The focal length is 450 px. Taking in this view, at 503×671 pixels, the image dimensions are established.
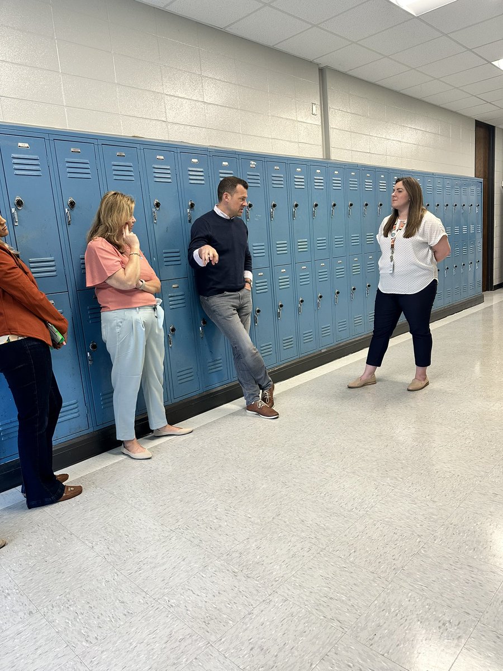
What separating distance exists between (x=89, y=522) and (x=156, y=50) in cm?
345

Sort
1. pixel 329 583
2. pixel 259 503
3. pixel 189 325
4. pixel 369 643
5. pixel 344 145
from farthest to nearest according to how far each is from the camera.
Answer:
pixel 344 145 > pixel 189 325 > pixel 259 503 > pixel 329 583 > pixel 369 643

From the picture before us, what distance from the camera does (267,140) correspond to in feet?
14.9

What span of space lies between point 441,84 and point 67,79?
4.91m

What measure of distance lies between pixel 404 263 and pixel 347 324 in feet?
5.01

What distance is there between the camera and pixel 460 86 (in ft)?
19.9

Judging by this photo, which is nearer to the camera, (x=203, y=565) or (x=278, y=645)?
(x=278, y=645)

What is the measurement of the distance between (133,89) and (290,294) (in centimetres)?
209

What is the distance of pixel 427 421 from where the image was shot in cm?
300

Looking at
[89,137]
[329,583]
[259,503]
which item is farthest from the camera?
[89,137]

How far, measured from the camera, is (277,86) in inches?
179

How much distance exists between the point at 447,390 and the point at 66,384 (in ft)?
9.14

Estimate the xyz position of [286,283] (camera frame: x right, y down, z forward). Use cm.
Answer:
(32, -47, 413)

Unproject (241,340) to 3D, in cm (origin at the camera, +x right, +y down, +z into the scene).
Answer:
(-7, 4, 322)

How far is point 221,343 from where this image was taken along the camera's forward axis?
362 cm

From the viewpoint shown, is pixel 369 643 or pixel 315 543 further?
pixel 315 543

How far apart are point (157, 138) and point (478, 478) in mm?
3319

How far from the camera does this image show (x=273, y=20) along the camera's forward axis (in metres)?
3.84

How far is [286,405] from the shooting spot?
3516mm

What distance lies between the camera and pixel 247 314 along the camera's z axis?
3.39 metres

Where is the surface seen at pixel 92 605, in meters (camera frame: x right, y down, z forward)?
(-0.56, 0.96, 1.61)

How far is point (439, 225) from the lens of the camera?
10.9 ft
